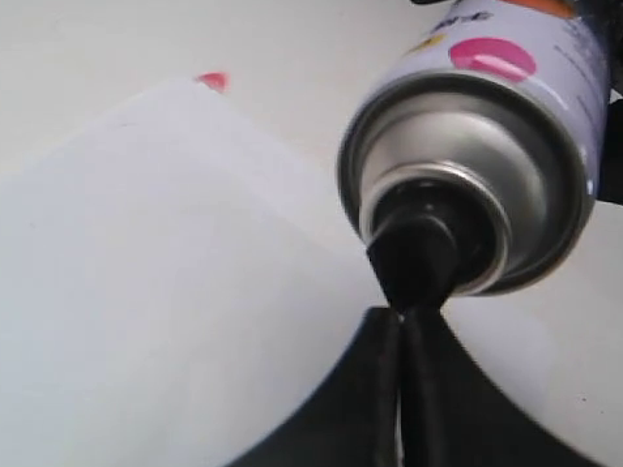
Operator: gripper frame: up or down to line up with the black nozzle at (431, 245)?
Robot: Shift up.
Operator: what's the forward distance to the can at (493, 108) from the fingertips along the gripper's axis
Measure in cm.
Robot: Looks like 3.6 centimetres.
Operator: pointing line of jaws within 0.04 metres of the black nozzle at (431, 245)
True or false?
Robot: true
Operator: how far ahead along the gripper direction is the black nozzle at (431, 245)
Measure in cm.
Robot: Roughly 1.5 centimetres ahead of the tips.
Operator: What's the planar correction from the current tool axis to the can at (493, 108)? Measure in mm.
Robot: It's 19 millimetres right and 43 millimetres up.
